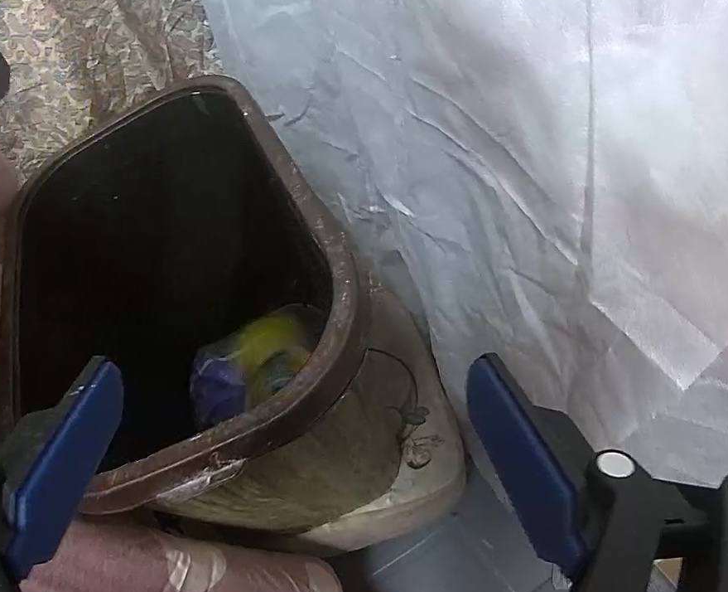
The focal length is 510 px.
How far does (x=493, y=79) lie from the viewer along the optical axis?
18.5 centimetres

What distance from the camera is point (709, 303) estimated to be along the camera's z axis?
0.146m

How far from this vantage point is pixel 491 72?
184 millimetres

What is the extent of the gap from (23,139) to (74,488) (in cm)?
80.7

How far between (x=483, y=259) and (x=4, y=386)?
288 mm

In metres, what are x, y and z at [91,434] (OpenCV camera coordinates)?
(-0.054, 0.030, 0.091)

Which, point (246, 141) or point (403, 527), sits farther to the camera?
point (403, 527)

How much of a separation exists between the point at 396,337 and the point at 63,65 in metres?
0.608

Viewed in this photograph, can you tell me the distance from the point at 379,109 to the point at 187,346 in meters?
0.337

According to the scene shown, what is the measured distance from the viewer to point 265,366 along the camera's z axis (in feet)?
1.469

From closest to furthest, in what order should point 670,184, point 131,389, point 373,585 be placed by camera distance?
point 670,184
point 131,389
point 373,585

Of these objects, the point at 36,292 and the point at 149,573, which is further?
the point at 36,292

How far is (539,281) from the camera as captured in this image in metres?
0.239

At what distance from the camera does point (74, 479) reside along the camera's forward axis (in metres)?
0.081

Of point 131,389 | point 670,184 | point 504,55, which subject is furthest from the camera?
point 131,389

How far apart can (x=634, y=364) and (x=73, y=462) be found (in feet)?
0.652

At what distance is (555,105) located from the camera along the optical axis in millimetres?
164

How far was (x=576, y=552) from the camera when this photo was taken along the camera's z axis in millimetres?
68

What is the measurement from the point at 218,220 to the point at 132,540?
29.2cm

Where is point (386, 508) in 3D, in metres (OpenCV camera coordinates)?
(0.026, 0.207, 0.466)

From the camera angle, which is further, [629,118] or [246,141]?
[246,141]

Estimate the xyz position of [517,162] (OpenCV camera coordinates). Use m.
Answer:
(0.066, -0.054, 0.204)

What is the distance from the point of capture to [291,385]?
201 millimetres
